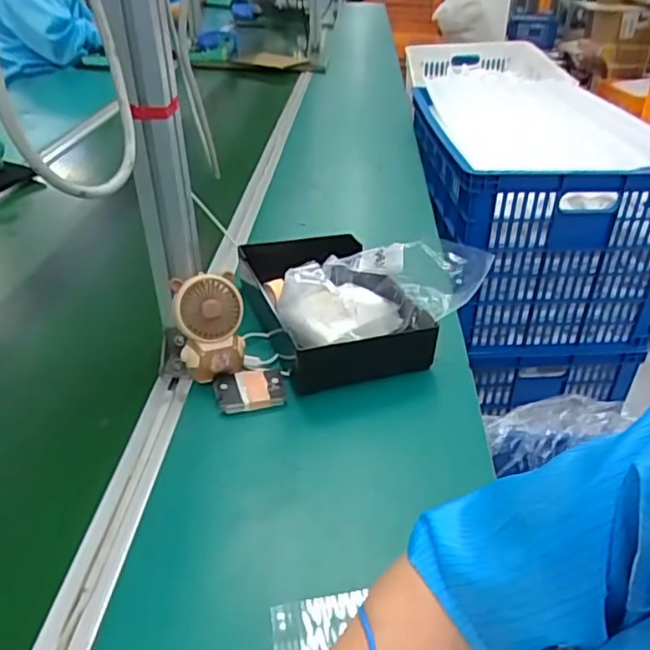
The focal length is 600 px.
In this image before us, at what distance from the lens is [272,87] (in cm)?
184.3

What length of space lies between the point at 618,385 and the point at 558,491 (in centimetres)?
115.6

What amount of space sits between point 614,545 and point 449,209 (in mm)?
1046

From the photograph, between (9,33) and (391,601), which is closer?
(391,601)

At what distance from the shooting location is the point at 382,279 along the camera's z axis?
2.428ft

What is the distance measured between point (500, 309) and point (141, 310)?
0.698 m

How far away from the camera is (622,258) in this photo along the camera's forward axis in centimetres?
118.7

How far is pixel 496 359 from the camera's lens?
129.2cm

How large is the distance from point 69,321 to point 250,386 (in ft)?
1.597

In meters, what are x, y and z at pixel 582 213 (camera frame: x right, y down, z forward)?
(0.488, -0.211, 1.129)

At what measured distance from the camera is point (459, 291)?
2.224ft

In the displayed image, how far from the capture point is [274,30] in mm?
2510

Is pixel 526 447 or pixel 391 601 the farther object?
pixel 526 447

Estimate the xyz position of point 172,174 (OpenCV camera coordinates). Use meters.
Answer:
(-0.144, -0.142, 0.591)

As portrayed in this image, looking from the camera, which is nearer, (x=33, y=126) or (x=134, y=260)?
(x=134, y=260)

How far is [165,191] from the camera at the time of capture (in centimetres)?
60.3

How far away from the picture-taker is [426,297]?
68.5 cm

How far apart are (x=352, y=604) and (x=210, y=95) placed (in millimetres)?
1583

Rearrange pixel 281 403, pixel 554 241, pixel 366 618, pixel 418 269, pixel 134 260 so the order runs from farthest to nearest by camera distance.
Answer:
pixel 554 241, pixel 134 260, pixel 418 269, pixel 281 403, pixel 366 618

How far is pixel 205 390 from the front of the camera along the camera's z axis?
618mm

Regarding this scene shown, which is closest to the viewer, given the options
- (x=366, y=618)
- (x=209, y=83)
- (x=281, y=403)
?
(x=366, y=618)

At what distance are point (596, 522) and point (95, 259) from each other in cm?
88.2

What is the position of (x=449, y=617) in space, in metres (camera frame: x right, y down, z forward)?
(0.069, 0.163, 0.324)
